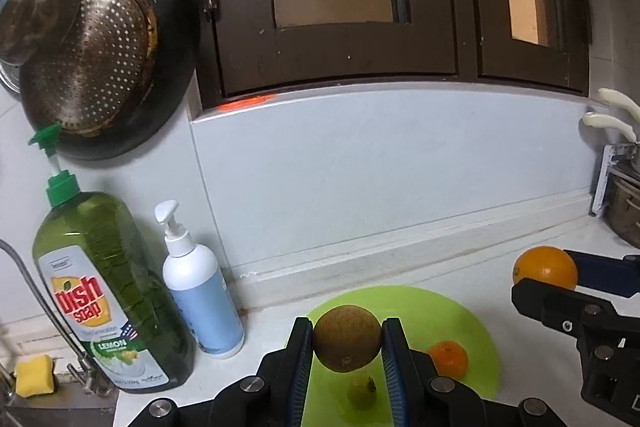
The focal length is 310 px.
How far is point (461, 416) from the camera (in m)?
0.062
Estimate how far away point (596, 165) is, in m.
0.499
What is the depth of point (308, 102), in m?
0.305
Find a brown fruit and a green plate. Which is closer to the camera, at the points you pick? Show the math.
Brown fruit: pixel (346, 338), depth ≈ 10.7 cm
Green plate: pixel (471, 334), depth ≈ 30.6 cm
Depths: 10.7 < 30.6
Closer to the camera: brown fruit
